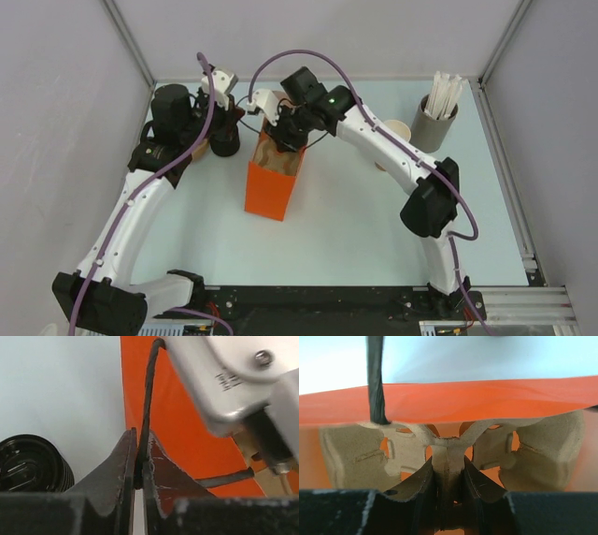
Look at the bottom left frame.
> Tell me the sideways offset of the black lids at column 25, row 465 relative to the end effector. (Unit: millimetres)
About 135 mm left, I think.
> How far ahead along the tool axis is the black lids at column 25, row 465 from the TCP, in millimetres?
The black lids at column 25, row 465: 109 mm.
